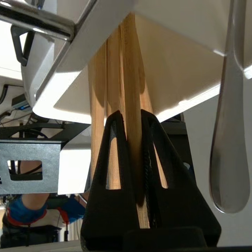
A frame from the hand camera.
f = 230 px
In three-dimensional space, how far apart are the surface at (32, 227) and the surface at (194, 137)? Between the surface at (32, 227) and the surface at (194, 137), the distance is 1301 mm.
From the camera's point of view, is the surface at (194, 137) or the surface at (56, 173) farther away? As for the surface at (56, 173) and the surface at (194, 137), the farther away is the surface at (56, 173).
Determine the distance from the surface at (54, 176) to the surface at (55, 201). The distance separating the surface at (54, 176) and the surface at (55, 201) is roughly 1064 mm.
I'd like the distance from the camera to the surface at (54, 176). From the viewpoint of this photo, the surface at (54, 176) is 387 mm away.
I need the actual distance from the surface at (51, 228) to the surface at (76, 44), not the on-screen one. The direct distance between the surface at (51, 228) and the surface at (76, 44) works out to 1407 mm.
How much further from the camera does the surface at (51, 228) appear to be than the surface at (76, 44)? From the viewpoint, the surface at (51, 228) is farther than the surface at (76, 44) by approximately 1191 mm.
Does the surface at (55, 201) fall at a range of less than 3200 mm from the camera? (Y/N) Y
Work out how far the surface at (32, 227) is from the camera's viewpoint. Seen from the camera, the surface at (32, 227) lies at a depth of 1222 mm.
